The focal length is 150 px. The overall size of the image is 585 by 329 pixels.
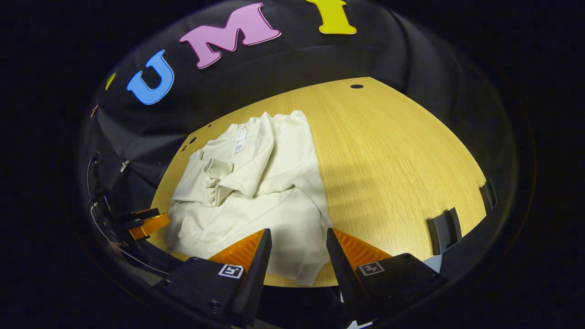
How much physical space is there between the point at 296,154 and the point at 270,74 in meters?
0.498

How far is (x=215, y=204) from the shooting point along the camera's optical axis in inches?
11.10

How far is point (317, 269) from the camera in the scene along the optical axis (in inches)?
5.87

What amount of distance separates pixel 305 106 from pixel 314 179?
354mm

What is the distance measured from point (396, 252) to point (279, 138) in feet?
1.190

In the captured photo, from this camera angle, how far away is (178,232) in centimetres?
25.7

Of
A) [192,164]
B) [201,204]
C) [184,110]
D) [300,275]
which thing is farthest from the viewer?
[184,110]

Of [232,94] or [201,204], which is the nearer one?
[201,204]

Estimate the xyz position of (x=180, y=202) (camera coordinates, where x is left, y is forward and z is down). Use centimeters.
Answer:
(34.1, 33.8, 11.7)

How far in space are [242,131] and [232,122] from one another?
0.501ft

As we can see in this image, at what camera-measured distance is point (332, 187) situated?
0.237 m

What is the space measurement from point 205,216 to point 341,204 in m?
0.287

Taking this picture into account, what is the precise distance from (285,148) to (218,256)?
0.283m

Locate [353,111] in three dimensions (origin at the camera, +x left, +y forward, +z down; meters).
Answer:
(-0.170, 0.360, -0.182)

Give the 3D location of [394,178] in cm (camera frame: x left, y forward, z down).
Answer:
(-16.7, 20.0, 2.0)

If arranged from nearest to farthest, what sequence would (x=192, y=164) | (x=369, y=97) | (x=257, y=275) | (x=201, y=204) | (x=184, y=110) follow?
(x=257, y=275) < (x=201, y=204) < (x=369, y=97) < (x=192, y=164) < (x=184, y=110)

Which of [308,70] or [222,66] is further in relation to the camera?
[308,70]

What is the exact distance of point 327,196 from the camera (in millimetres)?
230

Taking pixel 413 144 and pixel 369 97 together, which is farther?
pixel 369 97

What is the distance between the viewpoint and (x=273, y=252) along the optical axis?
0.181 meters

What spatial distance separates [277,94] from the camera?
63.2cm

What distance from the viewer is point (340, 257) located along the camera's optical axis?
0.286 ft

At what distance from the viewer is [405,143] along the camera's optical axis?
23.1 centimetres
